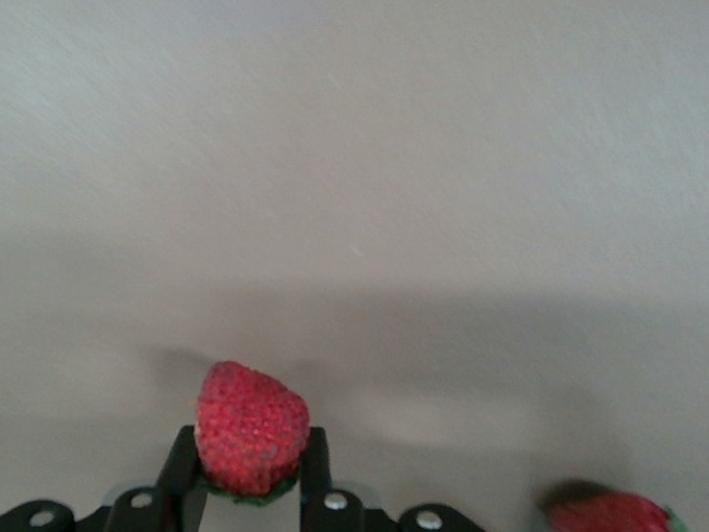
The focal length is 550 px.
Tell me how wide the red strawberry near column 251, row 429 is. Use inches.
1.1 inches.

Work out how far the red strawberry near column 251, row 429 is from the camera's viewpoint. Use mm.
141 millimeters.

